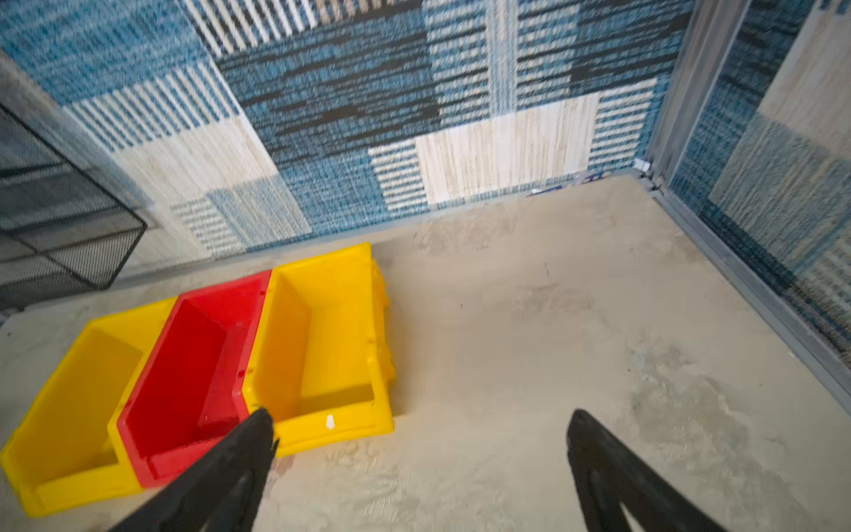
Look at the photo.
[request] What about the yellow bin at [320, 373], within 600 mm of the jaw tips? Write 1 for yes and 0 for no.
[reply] 1
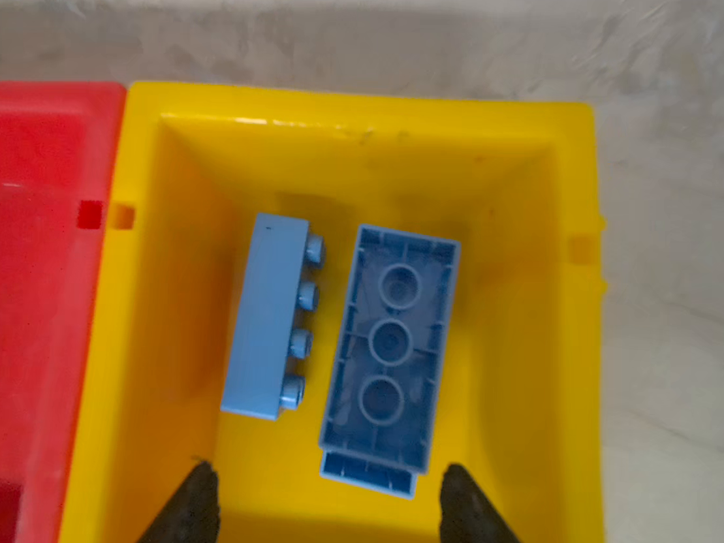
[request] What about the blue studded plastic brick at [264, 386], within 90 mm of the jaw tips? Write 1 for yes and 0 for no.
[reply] 1
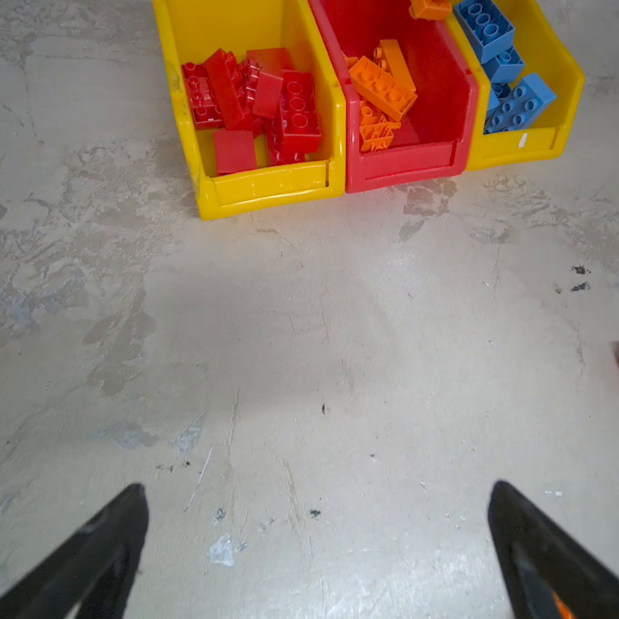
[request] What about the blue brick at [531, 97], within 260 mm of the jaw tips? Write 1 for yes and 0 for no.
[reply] 0
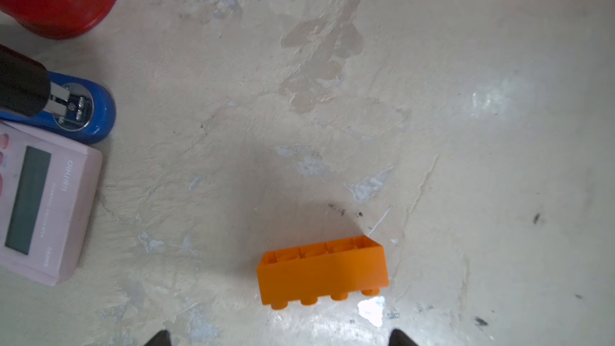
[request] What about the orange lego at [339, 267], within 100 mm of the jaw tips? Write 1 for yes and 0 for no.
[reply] 1
